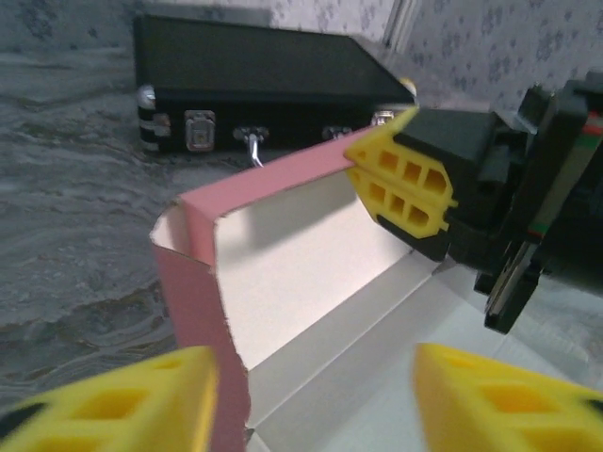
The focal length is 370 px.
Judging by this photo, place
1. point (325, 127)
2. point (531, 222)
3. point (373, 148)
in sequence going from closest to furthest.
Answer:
point (531, 222) < point (373, 148) < point (325, 127)

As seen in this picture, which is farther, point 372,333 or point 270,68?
point 270,68

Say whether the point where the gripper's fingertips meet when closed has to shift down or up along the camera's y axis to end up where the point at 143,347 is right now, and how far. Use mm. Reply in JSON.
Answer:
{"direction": "down", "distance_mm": 39}

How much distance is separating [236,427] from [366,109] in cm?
33.0

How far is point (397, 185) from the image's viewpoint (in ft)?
0.54

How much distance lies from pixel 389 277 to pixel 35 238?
0.27 meters

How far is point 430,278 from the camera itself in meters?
0.31

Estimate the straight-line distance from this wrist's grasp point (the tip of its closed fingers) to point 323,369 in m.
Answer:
0.15

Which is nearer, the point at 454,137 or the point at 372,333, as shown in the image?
the point at 454,137

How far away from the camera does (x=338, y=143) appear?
197mm

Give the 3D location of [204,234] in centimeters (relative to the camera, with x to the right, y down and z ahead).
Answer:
(-3.8, 0.3, 13.9)

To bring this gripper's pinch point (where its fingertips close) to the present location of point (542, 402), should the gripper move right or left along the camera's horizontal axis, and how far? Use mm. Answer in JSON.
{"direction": "right", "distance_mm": 41}

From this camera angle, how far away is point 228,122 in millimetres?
351

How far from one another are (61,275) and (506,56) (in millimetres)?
761

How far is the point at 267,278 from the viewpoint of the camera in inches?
8.08

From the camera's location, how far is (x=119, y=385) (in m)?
0.07

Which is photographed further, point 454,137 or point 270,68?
point 270,68

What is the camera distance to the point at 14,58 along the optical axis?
1.427 ft

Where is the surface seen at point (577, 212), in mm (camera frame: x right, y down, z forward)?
(95, -5, 128)

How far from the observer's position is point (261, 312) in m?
0.21

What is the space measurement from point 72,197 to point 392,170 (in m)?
0.27

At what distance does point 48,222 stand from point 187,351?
0.26 metres

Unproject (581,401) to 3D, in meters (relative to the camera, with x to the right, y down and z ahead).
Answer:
(0.046, 0.030, 0.062)

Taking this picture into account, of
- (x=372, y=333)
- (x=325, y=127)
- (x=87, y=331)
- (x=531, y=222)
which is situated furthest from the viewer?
(x=325, y=127)

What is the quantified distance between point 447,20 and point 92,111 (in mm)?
683

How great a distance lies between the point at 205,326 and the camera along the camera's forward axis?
0.13 m

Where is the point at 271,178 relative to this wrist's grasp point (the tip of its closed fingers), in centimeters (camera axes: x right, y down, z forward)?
(-1.6, -5.6, 7.0)
